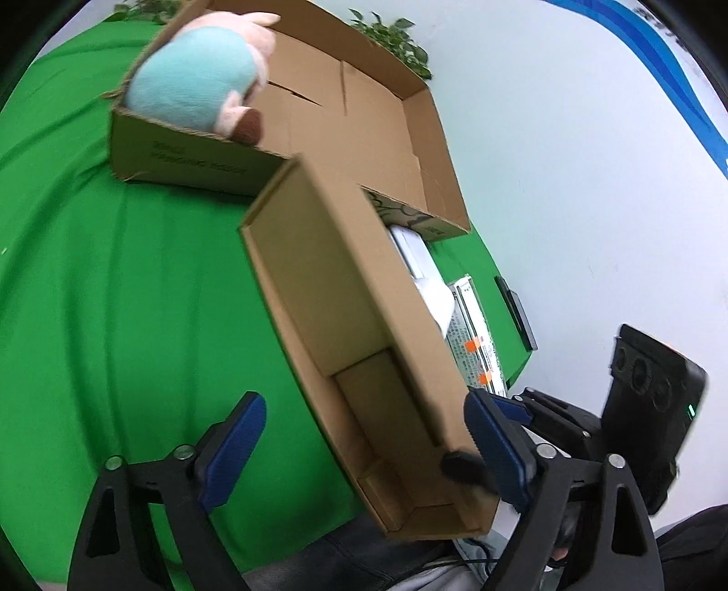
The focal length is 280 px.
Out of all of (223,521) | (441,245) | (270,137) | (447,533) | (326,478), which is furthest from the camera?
(441,245)

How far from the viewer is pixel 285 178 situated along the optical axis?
0.171 meters

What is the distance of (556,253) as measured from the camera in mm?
671

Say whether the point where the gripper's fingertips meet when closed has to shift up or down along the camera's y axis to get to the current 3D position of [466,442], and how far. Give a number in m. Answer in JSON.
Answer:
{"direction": "down", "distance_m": 0.039}

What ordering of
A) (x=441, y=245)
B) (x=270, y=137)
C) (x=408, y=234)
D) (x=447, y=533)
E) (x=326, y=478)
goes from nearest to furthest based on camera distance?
(x=447, y=533), (x=326, y=478), (x=270, y=137), (x=408, y=234), (x=441, y=245)

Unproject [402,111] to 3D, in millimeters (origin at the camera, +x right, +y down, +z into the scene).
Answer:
(82, -420, 473)

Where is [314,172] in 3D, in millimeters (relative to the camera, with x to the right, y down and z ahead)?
(-31, -89, 161)

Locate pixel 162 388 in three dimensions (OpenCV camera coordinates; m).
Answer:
(-0.115, 0.043, 0.126)

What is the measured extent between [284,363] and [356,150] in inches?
12.03

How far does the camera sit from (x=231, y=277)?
0.623 ft

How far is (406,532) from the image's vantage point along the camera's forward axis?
158mm

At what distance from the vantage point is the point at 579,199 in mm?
600

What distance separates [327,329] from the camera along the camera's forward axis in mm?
182

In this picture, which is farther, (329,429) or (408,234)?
(408,234)

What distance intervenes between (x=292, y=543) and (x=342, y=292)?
6.53 inches

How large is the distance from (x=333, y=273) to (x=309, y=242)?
0.027 metres

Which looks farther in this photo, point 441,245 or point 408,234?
point 441,245

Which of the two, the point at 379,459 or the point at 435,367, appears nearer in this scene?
the point at 435,367

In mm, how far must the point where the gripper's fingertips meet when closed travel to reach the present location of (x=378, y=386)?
43

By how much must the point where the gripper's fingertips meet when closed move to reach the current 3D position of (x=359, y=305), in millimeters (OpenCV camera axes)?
(-2, -39, 30)

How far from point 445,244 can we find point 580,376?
0.581 m

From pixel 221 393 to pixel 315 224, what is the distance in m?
0.119

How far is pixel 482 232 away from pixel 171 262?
2.891 feet

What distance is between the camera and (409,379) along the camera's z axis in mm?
145

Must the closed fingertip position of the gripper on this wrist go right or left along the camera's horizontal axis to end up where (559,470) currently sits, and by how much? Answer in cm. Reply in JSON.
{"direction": "right", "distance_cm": 5.3}

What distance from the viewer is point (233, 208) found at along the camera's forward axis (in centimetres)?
21.5

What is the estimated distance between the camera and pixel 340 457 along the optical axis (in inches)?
7.12
